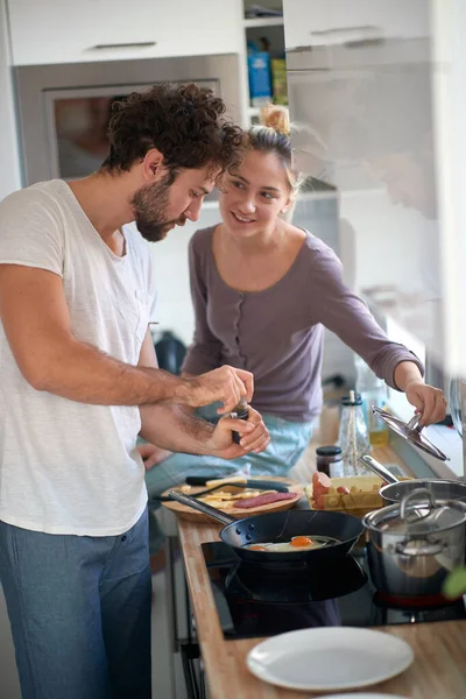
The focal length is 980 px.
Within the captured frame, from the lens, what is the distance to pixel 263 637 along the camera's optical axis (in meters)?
1.26

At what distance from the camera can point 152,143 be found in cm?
171

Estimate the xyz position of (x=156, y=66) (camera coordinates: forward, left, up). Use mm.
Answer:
(3465, 271, 1004)

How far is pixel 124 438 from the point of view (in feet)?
5.57

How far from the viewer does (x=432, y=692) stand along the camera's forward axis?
108 cm

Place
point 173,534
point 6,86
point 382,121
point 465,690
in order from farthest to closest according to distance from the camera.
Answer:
1. point 6,86
2. point 173,534
3. point 382,121
4. point 465,690

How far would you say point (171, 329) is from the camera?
3.79 meters

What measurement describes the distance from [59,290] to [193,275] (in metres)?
1.01

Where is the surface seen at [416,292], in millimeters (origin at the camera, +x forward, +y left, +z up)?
(1496, -281, 87)

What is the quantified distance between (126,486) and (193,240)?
995 millimetres

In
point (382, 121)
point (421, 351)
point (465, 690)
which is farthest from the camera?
point (421, 351)

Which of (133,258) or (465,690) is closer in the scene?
(465,690)

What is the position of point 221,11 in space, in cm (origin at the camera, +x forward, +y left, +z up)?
(347, 4, 120)

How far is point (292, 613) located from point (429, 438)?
1.94 feet

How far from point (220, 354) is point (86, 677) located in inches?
42.7

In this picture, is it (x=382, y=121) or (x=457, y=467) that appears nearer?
(x=382, y=121)

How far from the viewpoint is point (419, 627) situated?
1.27 m

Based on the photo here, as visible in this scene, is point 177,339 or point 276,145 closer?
point 276,145

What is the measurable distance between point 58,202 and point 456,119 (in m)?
0.69

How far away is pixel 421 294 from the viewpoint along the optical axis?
148 centimetres

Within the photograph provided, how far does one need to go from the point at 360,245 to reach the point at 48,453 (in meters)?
0.65

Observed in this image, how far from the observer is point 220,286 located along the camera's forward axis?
8.02 feet

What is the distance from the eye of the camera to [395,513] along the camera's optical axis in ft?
4.47
